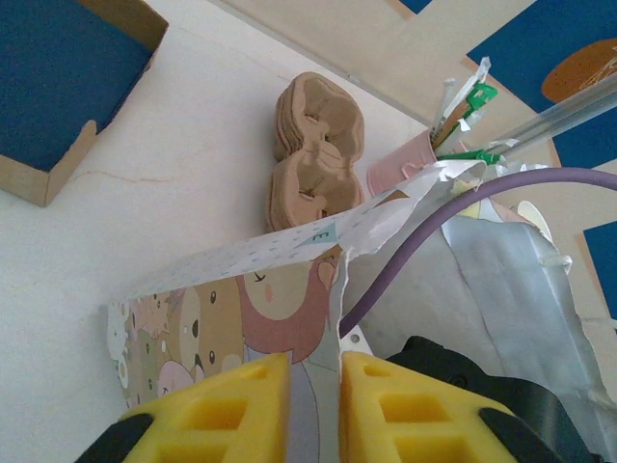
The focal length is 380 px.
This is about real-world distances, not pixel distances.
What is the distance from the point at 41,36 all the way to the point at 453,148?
1.468 feet

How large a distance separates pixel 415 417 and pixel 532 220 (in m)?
0.535

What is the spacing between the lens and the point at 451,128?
437mm

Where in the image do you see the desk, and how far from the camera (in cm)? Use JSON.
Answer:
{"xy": [165, 199], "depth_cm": 36.7}

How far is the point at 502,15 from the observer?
56.7 cm

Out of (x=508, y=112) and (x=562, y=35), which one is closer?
(x=562, y=35)

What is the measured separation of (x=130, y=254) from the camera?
33.1 centimetres

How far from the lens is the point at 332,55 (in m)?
0.628

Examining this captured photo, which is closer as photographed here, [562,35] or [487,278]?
[487,278]

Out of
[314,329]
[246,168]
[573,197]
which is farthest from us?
[573,197]

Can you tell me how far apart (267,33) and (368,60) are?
184 mm

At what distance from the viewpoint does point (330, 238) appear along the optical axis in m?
0.105

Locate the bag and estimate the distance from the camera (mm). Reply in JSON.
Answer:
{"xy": [213, 308], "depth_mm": 131}

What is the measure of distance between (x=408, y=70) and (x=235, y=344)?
2.170 feet

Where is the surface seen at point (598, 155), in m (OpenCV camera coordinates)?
(0.538, -0.140, 0.698)

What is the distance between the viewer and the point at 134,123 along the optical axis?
0.375 metres

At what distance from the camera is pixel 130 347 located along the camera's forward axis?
9.12 inches

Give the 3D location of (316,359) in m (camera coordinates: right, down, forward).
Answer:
(0.002, 0.030, 0.087)

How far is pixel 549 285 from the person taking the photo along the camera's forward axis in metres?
0.174
